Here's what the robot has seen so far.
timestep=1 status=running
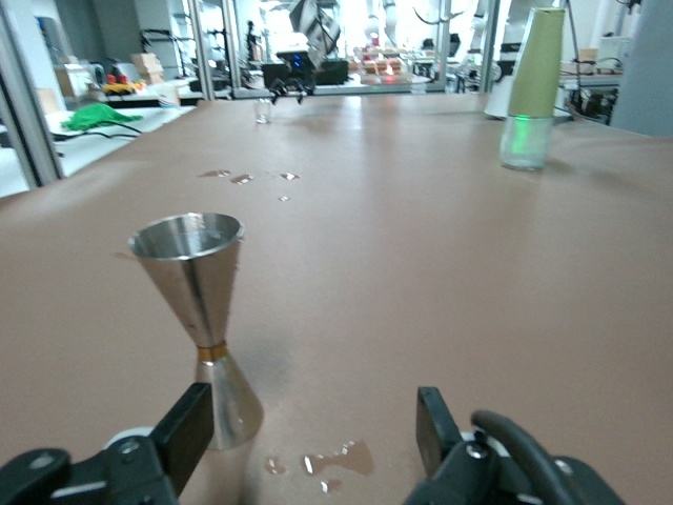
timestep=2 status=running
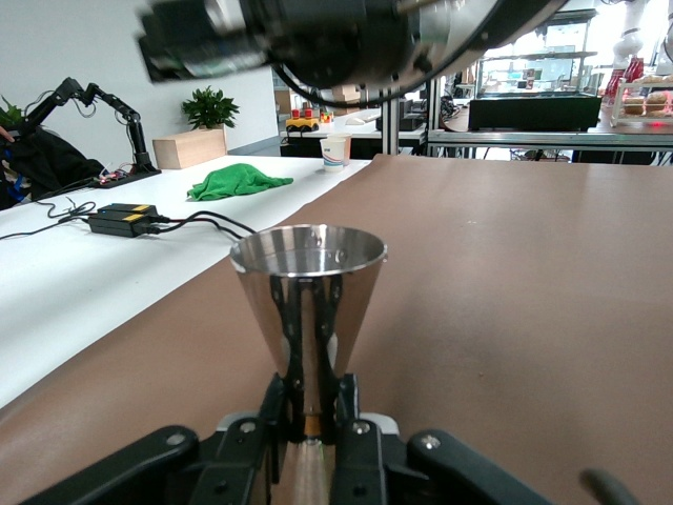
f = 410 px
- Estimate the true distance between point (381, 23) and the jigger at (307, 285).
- 7.5 in
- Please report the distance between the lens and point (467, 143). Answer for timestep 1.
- 34.0 in
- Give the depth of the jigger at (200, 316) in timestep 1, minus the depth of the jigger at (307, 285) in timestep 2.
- 2.9 in
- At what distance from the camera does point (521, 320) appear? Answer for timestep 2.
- 16.4 in
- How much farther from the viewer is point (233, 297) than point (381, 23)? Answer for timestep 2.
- 10.0 in
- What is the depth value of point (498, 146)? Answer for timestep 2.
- 64.1 in
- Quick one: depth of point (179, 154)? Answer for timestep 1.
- 33.4 in
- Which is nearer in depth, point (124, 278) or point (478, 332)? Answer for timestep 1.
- point (478, 332)
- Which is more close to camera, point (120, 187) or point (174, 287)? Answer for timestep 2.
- point (174, 287)
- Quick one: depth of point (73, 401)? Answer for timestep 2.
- 13.2 in
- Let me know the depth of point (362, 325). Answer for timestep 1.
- 12.2 in
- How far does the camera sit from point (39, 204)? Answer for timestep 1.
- 22.7 in
